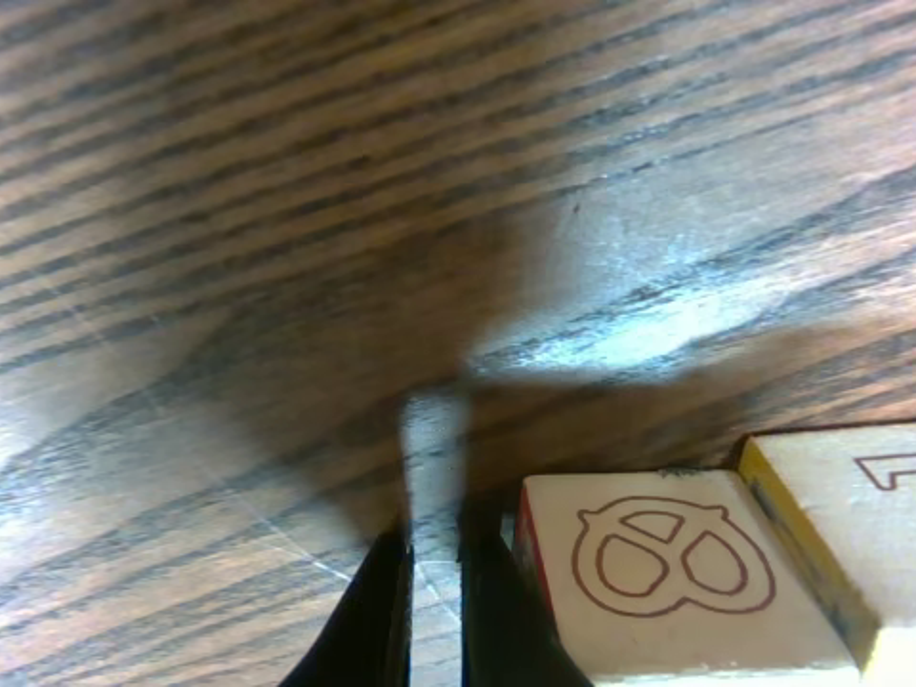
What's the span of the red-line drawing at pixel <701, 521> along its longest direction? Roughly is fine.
0.02 metres
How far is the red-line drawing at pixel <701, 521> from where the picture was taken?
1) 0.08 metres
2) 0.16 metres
1
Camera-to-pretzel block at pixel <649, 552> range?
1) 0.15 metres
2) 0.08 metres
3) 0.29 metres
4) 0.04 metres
2
